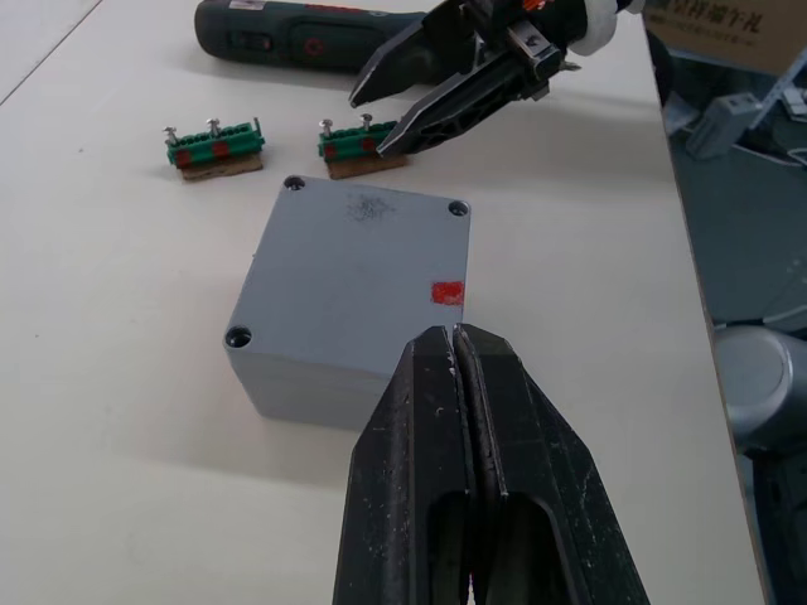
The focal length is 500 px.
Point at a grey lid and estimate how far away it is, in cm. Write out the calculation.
Pixel: (359, 270)
Opposite edges: (253, 266), (462, 299)
Span in the image = sqrt((462 - 253)^2 + (299 - 266)^2) = 212 px
Real span ≈ 6.9 cm
Depth = focal length * real span / span in the image = 500 * 6.9 / 212 = 16.3 cm
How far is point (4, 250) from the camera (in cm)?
22.7
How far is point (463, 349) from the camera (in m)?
0.082
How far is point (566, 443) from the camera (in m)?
0.065
